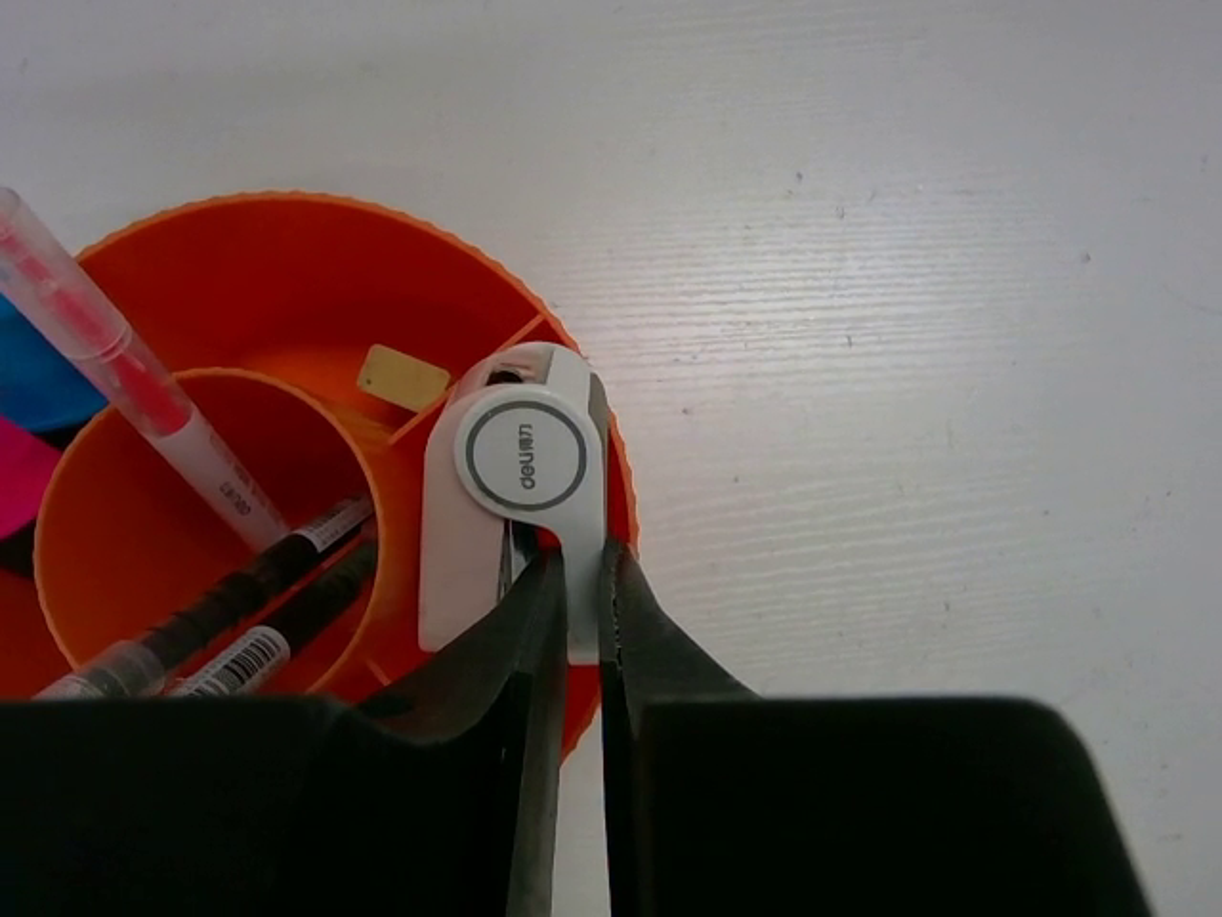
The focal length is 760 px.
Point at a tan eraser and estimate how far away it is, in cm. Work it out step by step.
Location: (401, 375)
Endpoints: (392, 404), (413, 357)
Size in the image = √((413 − 392)² + (404 − 357)²) = 51 px
Real size ≈ 1.2 cm
Depth = focal length × real size / size in the image = 760 × 1.2 / 51 = 17.9 cm
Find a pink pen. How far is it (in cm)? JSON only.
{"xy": [134, 383], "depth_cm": 11.8}
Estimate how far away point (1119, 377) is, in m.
0.26
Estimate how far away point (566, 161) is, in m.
0.26
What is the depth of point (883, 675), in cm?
24.8
